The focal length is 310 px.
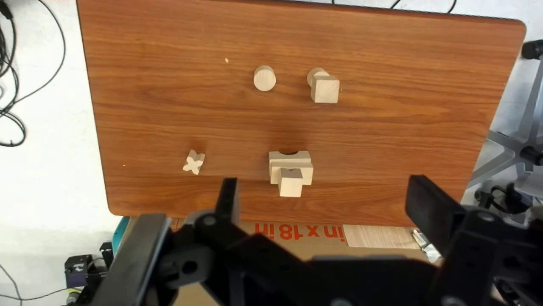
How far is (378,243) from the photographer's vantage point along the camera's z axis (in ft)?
1.79

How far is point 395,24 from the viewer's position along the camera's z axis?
1.358 feet

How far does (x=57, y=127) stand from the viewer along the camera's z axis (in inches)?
49.32

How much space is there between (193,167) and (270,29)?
0.735 feet

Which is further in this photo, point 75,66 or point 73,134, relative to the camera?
point 73,134

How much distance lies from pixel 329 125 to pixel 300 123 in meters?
0.04

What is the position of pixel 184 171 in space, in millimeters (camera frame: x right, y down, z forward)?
(-140, 29, 499)

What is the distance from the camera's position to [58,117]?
4.050ft

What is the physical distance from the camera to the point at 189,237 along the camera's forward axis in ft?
0.37

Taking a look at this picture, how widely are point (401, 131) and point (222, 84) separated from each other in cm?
28.1

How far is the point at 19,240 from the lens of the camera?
1483 mm

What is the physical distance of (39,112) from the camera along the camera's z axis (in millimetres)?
1223

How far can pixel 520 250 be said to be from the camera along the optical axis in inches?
4.05

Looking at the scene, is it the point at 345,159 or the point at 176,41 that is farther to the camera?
the point at 345,159

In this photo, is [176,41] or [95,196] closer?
[176,41]

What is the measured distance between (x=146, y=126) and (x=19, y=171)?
1.24 m

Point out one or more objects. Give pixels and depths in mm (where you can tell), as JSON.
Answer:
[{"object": "cube", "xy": [325, 90], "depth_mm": 386}, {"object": "round block", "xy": [313, 74]}]

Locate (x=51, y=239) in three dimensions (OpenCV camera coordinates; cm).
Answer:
(-105.1, 41.1, 148.9)
